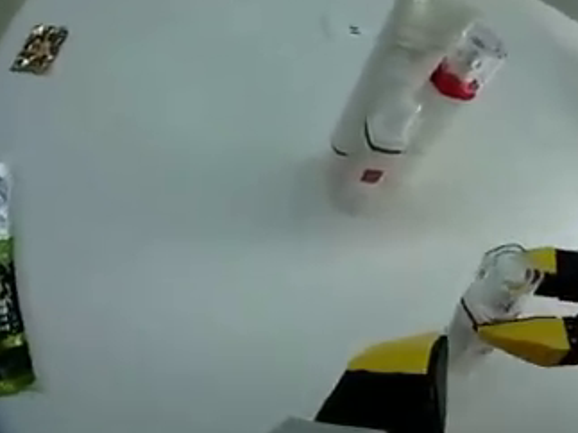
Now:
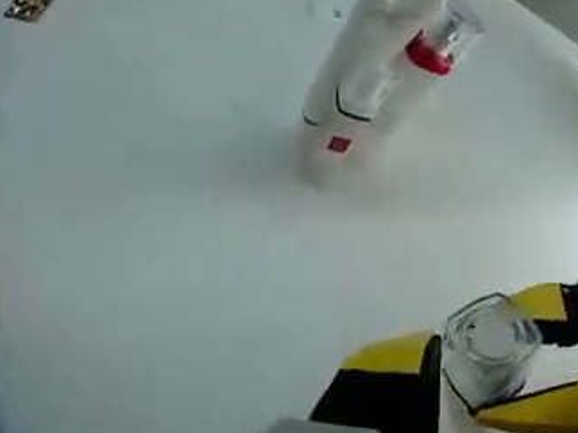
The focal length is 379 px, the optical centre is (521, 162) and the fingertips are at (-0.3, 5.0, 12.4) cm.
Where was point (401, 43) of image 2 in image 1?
[426, 74]
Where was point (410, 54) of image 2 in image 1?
[435, 83]
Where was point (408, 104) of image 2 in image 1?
[437, 130]
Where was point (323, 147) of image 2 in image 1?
[355, 180]
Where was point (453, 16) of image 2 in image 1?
[475, 45]
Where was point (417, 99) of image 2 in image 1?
[445, 124]
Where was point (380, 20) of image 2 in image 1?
[403, 56]
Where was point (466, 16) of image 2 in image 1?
[487, 44]
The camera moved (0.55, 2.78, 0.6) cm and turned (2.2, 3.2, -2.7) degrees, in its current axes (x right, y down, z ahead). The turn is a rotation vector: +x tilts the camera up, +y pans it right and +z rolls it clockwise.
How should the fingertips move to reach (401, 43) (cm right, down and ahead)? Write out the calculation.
Same point in image 1: (426, 74)
Lens distortion: too large to triangulate
Estimated depth ~ 24.3 cm
Right of the camera ~ -8.3 cm
Down from the camera ~ -8.2 cm
Offset = (right, down, depth) - fingertips = (-8.3, -8.2, 24.3) - (-0.3, 5.0, 12.4) = (-8.0, -13.2, 11.9) cm
Between the fingers? no
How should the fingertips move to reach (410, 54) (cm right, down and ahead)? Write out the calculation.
Same point in image 1: (435, 83)
Lens distortion: too large to triangulate
Estimated depth ~ 25.7 cm
Right of the camera ~ -8.0 cm
Down from the camera ~ -7.8 cm
Offset = (right, down, depth) - fingertips = (-8.0, -7.8, 25.7) - (-0.3, 5.0, 12.4) = (-7.7, -12.8, 13.3) cm
Between the fingers? no
